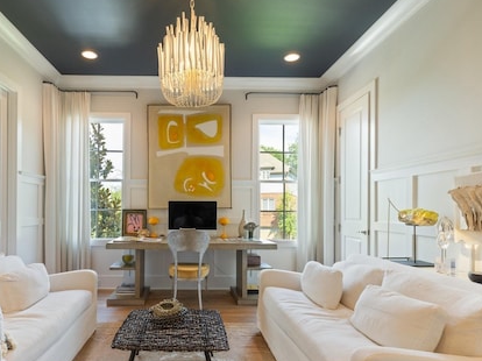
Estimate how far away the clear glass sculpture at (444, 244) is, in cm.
231.9
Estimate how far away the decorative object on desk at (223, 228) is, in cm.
464.1
